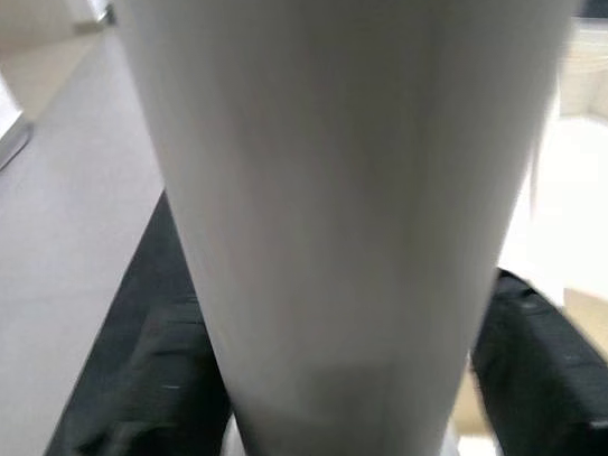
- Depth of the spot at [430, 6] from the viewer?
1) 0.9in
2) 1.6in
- 2)
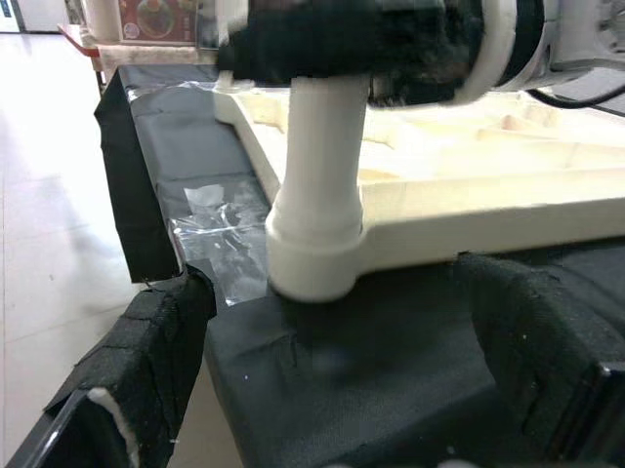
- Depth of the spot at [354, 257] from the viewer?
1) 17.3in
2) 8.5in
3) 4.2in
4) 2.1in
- 2)
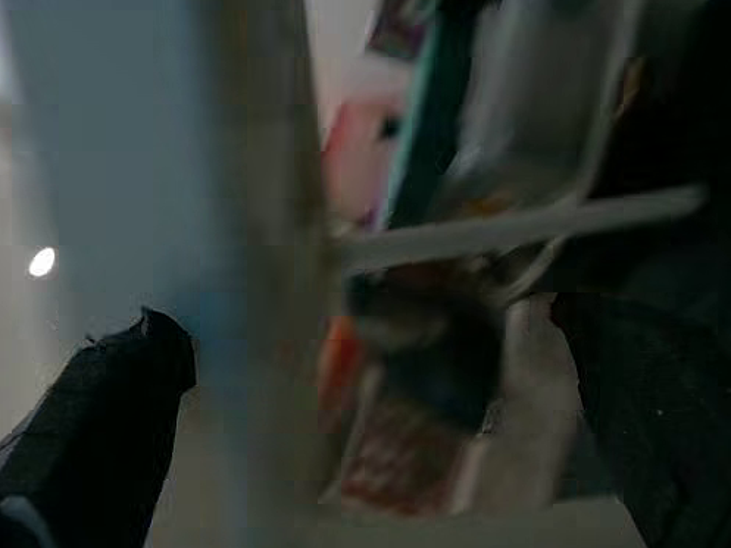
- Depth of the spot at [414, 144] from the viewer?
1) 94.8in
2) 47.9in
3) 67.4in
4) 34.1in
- 4)
